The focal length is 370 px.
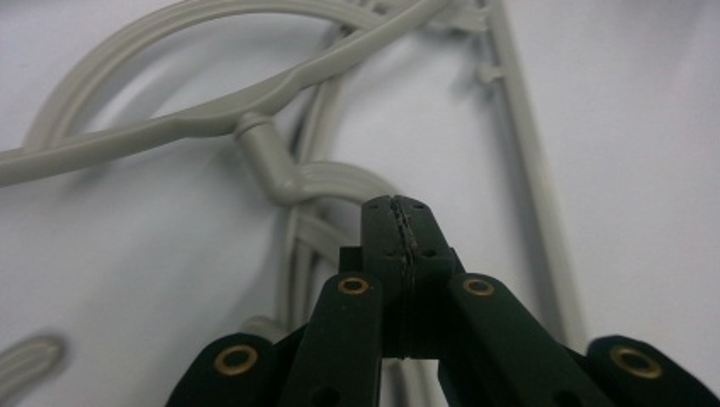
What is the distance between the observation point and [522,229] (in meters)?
0.144

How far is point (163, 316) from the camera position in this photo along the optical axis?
0.119 meters

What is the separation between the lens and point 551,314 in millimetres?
135

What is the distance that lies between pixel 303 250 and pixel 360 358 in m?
0.074

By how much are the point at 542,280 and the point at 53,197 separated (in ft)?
0.581

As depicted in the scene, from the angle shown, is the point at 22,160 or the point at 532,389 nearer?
the point at 532,389

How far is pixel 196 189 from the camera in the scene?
0.132 metres

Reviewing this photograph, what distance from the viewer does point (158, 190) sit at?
0.428ft

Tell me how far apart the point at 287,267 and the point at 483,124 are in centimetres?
9.9

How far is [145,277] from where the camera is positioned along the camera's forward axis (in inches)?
4.77

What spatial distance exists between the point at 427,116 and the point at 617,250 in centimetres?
9.4

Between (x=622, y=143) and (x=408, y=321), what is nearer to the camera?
(x=408, y=321)

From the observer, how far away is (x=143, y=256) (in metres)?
0.123

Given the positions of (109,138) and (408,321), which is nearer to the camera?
(408,321)

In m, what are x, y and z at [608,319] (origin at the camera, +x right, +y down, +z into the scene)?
(0.094, 0.044, 0.138)

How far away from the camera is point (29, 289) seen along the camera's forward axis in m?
0.116

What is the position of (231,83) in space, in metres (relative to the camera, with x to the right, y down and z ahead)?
(-0.051, -0.048, 0.147)
